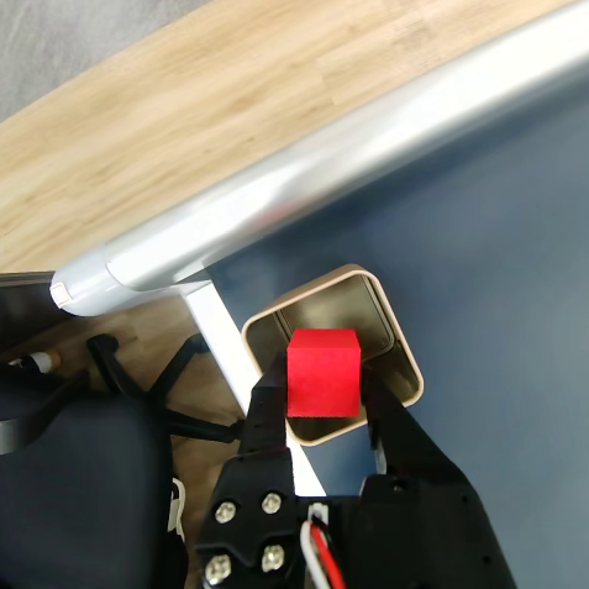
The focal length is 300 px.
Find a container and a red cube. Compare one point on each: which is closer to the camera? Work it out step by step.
Container: pixel (346, 298), depth ≈ 20.8 cm
Red cube: pixel (324, 357), depth ≈ 13.5 cm
Depths: 13.5 < 20.8
Answer: red cube
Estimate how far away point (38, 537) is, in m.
0.550
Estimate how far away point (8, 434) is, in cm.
42.6
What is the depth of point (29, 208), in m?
0.968
